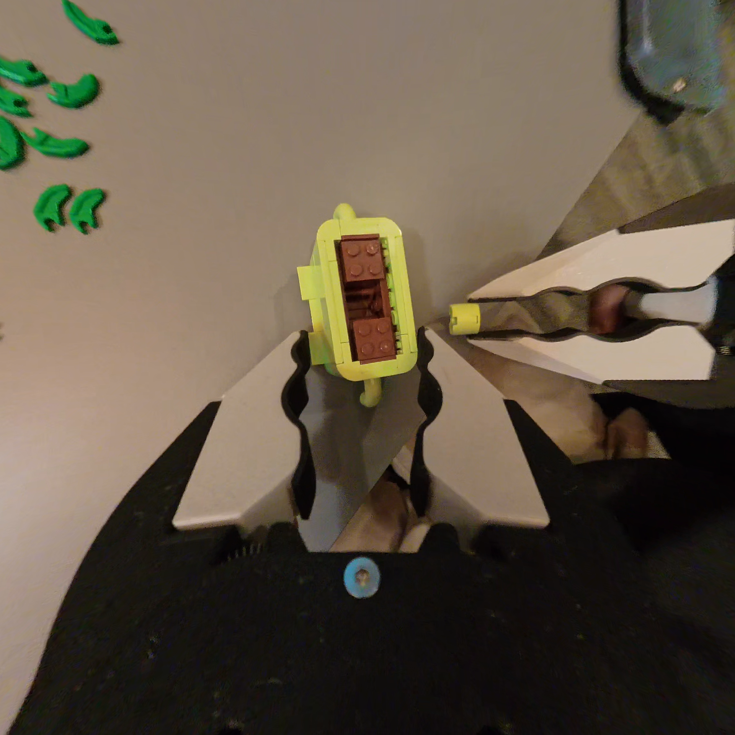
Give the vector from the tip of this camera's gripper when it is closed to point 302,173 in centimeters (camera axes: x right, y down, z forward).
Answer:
(-3.3, -8.3, 0.3)

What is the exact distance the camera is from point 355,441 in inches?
6.55

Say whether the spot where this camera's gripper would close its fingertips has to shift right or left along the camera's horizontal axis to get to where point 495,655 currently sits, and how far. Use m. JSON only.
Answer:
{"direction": "right", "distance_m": 0.018}

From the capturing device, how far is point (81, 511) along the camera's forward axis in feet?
0.411

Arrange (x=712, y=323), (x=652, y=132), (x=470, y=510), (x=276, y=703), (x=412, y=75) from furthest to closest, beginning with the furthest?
(x=652, y=132) → (x=412, y=75) → (x=712, y=323) → (x=470, y=510) → (x=276, y=703)

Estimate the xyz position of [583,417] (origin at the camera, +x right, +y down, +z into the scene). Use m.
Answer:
(0.210, 0.048, 0.299)

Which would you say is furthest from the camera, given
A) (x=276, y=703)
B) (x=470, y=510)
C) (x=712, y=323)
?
(x=712, y=323)

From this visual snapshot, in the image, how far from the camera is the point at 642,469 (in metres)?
0.259

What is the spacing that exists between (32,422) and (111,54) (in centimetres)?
15.3

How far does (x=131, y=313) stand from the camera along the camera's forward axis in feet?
0.430

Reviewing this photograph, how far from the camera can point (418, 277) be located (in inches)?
7.04

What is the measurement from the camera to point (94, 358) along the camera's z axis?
0.127 m

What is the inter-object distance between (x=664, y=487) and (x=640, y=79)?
0.308m

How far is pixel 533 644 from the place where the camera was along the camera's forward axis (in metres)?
0.043

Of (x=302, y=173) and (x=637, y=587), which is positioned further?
(x=302, y=173)

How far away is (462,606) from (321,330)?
0.121 meters

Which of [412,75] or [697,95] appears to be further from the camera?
[697,95]

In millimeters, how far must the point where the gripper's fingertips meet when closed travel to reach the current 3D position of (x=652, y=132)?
1917

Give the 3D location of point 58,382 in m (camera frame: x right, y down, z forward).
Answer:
(-0.123, 0.006, 0.123)

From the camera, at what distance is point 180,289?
0.137 m

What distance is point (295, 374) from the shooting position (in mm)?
104

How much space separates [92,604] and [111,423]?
0.333ft

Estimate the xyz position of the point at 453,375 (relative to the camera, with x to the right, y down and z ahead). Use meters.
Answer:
(0.029, 0.003, 0.105)

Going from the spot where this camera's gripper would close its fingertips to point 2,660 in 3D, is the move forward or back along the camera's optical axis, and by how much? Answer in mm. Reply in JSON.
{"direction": "back", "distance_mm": 36}

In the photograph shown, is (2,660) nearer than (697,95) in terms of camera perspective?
Yes

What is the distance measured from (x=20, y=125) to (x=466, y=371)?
0.192m

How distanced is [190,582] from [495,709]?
0.159 feet
